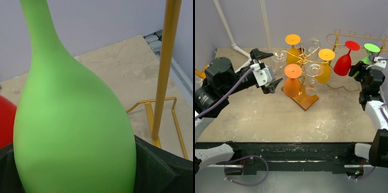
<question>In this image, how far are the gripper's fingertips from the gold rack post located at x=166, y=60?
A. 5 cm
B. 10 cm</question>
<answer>B</answer>
